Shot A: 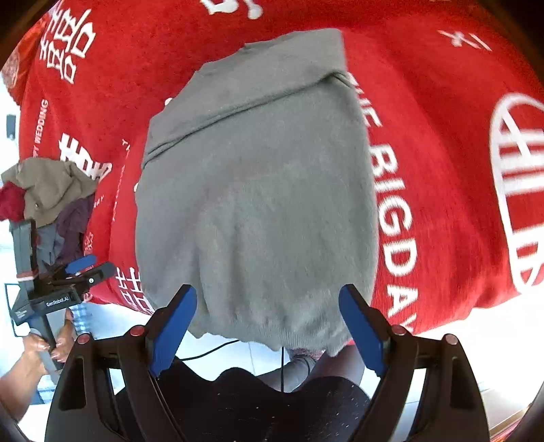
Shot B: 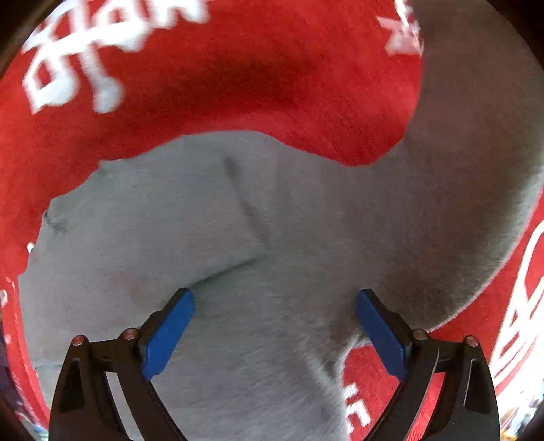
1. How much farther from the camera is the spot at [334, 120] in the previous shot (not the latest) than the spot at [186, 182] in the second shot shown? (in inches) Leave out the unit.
1.8
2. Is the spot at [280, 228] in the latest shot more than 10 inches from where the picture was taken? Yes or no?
No
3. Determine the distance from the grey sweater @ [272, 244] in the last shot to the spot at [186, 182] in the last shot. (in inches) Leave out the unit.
3.2
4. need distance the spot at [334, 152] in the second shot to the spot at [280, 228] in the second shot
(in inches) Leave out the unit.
3.7
